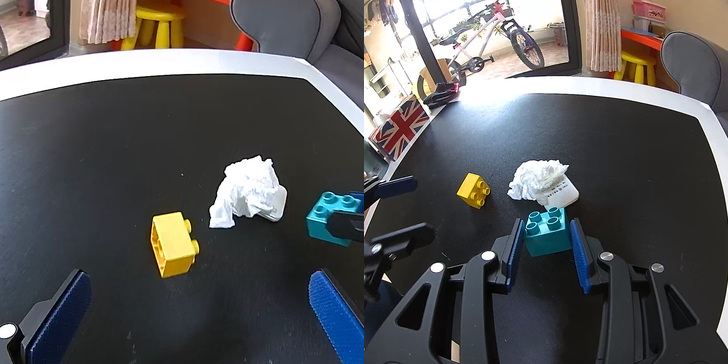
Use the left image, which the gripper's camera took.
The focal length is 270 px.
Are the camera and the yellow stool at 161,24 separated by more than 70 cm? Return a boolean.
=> true
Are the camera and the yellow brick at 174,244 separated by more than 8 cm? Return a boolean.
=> true
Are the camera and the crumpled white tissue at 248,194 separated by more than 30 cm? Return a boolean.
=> false
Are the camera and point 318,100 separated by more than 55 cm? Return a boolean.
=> false
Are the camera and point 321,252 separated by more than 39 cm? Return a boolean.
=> false
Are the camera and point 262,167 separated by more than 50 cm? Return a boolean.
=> false
